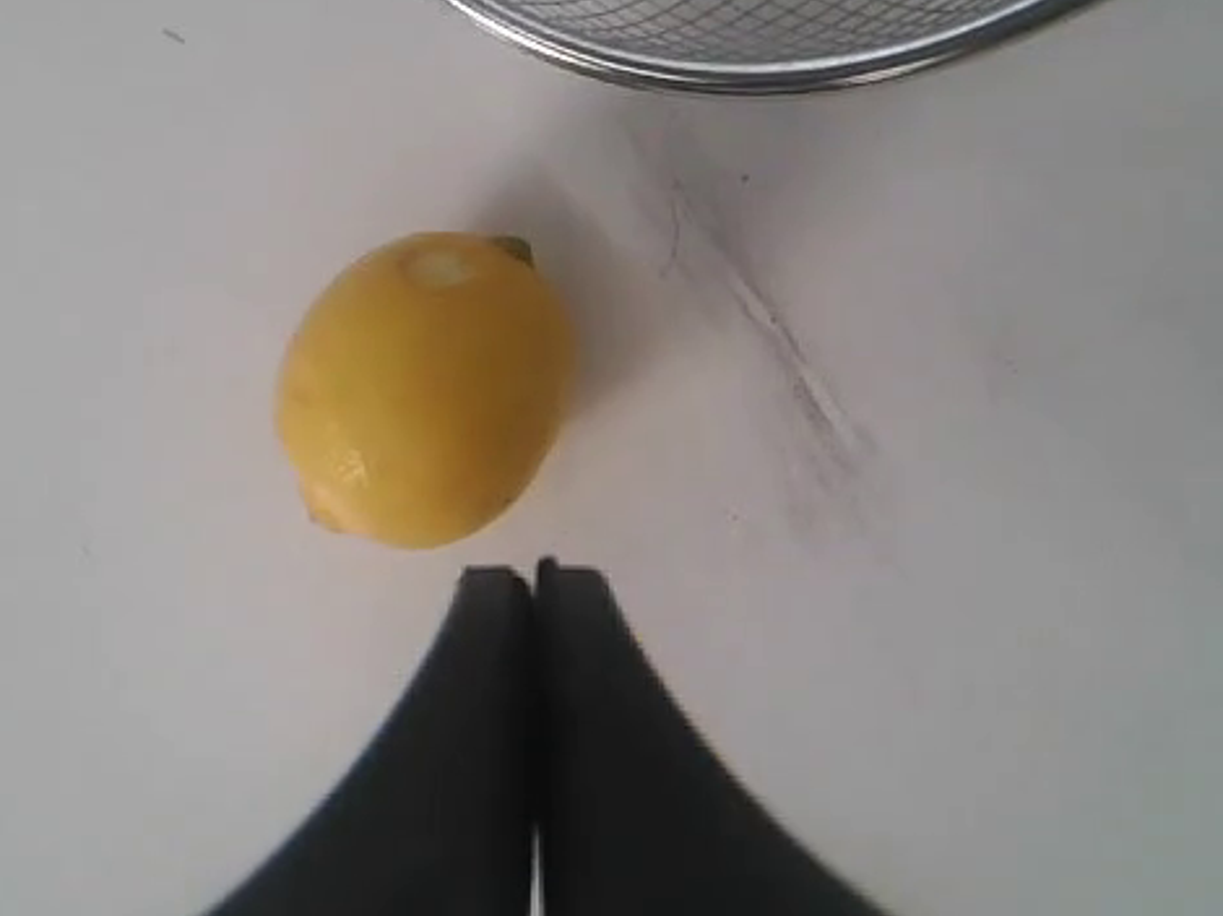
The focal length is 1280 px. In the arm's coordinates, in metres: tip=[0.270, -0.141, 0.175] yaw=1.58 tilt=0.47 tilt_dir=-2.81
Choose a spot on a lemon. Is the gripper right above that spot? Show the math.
Lemon: pixel (425, 391)
Where the gripper would land: (639, 525)
Gap right in the picture ~ -0.037 m
Gap up in the picture ~ 0.028 m
Picture right, in the arm's axes = (cos(yaw), sin(yaw)) = (cos(1.58), sin(1.58)) = (-0.009, 1.000)
Picture up, in the arm's axes = (-sin(yaw), cos(yaw)) = (-1.000, -0.009)
Move = gap right * picture right + gap up * picture up = -0.037 * (-0.009, 1.000) + 0.028 * (-1.000, -0.009) = (-0.028, -0.037) m
Goal = tip + move = (0.270, -0.141) + (-0.028, -0.037) = (0.242, -0.178) m
Length of the move = sqrt((-0.028)**2 + (-0.037)**2) = 0.046 m
Lined up (within 0.02 m)? 0.046 >= 0.02, so no
